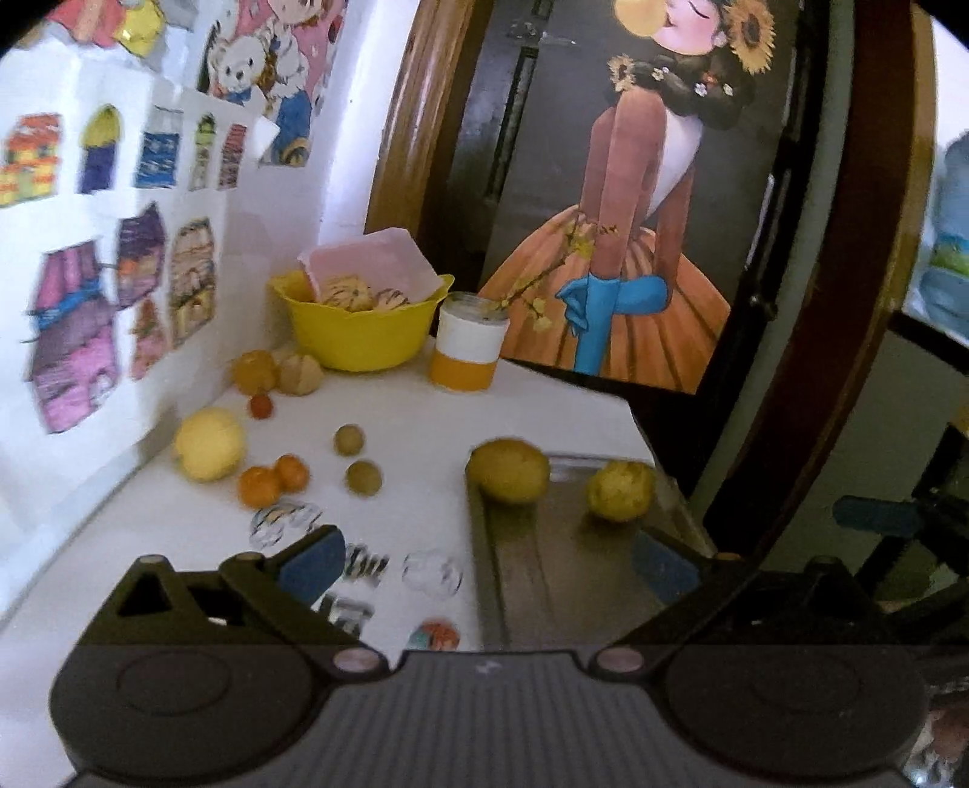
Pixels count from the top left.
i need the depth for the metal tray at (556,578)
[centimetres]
30.6
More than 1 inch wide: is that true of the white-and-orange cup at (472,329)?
yes
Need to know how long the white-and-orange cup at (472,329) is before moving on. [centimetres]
11.4
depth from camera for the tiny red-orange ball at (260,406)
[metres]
0.386
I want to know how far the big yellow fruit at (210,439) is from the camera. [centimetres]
28.1
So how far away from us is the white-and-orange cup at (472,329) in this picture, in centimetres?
49.2
